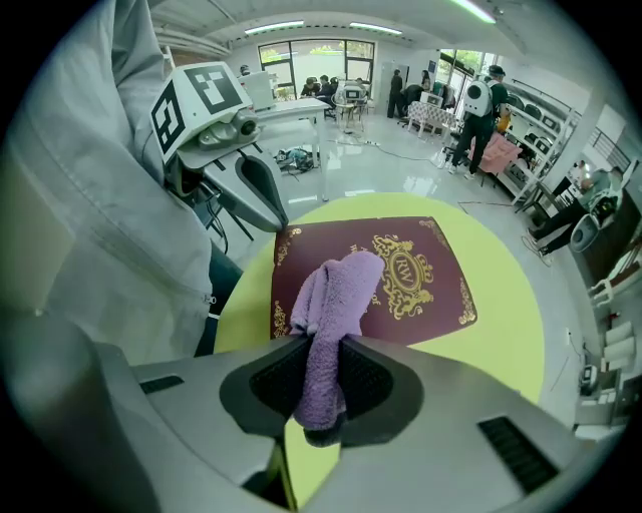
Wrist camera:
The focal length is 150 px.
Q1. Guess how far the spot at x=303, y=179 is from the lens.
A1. The depth of the spot at x=303, y=179 is 60.7 inches.

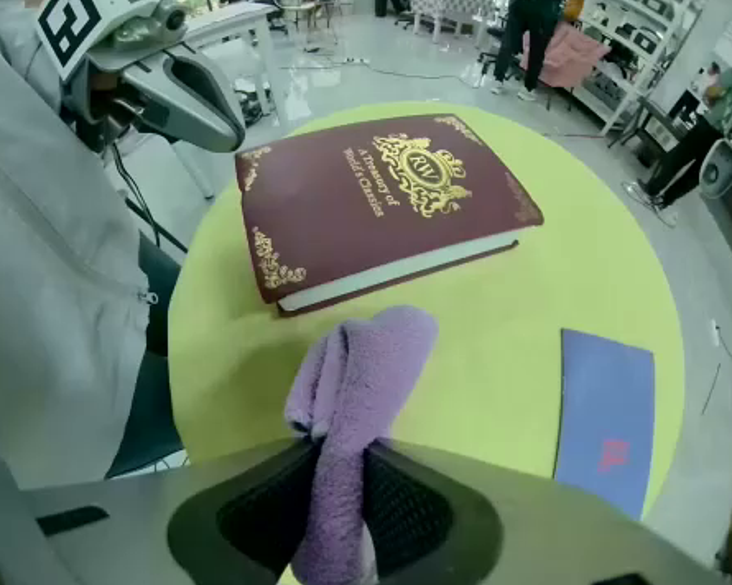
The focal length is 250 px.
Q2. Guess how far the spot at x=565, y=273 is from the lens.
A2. The depth of the spot at x=565, y=273 is 8.5 inches.

